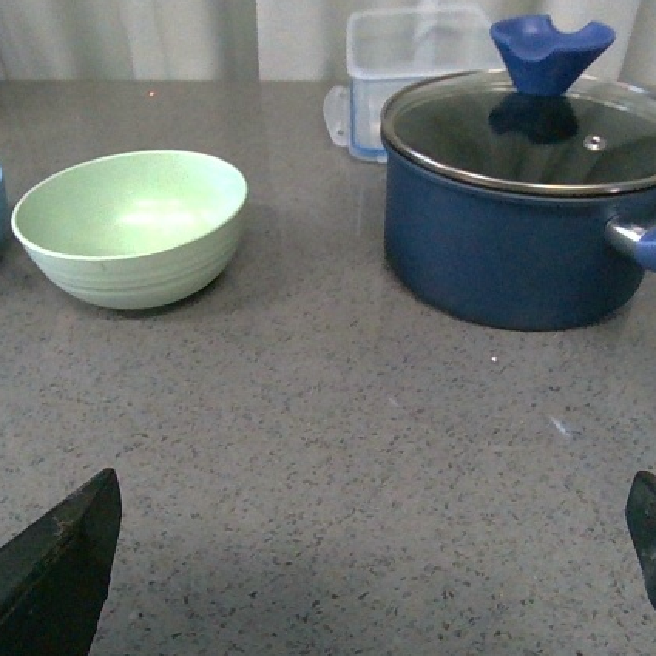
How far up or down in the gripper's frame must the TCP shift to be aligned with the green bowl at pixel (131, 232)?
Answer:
Down: 67 millimetres.
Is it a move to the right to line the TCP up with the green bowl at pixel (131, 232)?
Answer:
No.
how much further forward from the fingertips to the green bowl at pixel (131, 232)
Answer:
313 millimetres.
